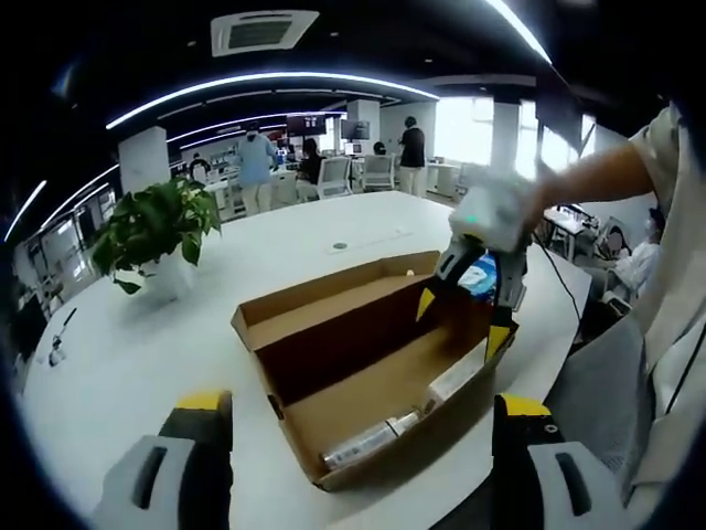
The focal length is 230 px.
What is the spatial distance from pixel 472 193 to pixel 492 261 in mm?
343

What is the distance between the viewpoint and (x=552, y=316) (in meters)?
0.387

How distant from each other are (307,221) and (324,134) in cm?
277.6

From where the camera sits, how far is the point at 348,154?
10.932 ft

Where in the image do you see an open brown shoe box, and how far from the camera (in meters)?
(364,364), 0.317 meters

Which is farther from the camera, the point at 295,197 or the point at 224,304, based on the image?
the point at 295,197

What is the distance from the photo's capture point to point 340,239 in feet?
2.259

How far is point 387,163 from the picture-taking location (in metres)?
3.021

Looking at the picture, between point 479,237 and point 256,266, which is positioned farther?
point 256,266

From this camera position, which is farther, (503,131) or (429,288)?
(503,131)

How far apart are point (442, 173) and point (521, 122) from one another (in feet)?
6.855

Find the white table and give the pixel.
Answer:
(121, 353)

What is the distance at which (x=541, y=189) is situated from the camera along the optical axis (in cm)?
19.2

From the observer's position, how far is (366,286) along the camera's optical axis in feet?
1.487

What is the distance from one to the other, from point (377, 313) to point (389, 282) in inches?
5.11

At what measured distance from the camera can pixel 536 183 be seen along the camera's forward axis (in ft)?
0.623

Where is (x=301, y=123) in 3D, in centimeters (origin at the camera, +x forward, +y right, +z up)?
(251.6, -85.7, 226.9)

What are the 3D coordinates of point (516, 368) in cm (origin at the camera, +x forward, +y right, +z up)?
(29.5, 24.2, -12.6)

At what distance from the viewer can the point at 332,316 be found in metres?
0.272

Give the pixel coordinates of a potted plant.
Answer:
[154, 226]
